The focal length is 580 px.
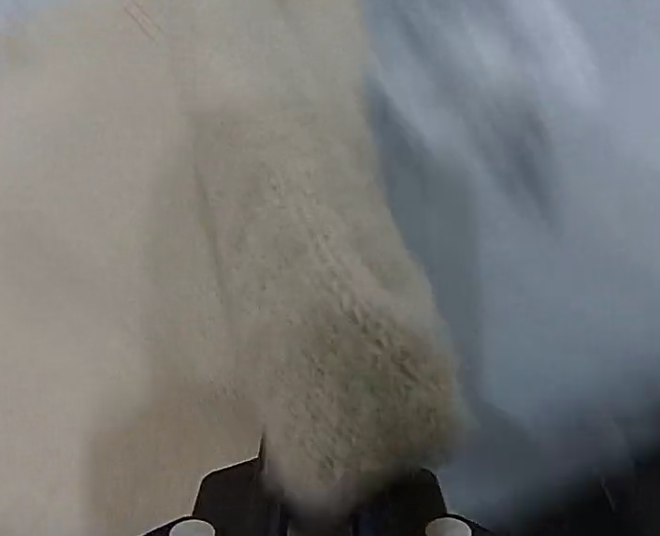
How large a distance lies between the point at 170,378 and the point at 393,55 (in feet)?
0.425

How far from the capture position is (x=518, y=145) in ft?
0.527

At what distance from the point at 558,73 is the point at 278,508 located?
14.4 cm

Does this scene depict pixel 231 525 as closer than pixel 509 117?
Yes

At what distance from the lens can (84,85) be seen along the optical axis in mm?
226

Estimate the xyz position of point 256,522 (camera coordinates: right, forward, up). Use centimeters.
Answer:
(-1.1, 8.4, -4.0)

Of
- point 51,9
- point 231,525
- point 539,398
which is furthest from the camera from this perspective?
point 51,9

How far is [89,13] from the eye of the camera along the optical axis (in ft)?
0.801

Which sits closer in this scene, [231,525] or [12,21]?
[231,525]

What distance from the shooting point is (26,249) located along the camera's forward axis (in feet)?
0.730

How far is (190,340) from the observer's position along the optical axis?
182mm

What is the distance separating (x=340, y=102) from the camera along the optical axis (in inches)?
7.20

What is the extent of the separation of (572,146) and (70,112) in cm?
19.8

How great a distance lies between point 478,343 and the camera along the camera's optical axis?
0.513 feet

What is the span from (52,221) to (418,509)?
0.626 ft

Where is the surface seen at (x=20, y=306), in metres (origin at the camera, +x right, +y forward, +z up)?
(-0.130, 0.219, -0.016)

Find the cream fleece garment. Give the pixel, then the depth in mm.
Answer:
[93, 260], 203 mm

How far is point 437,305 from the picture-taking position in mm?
163
